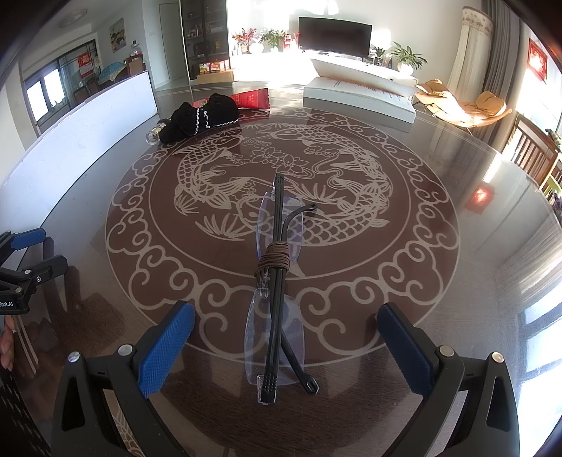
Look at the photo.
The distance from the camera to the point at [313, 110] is 11.2in.
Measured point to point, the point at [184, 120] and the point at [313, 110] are 7.4in apart.
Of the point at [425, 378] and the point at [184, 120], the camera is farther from the point at [184, 120].
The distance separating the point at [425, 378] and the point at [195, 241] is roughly 5.9in.
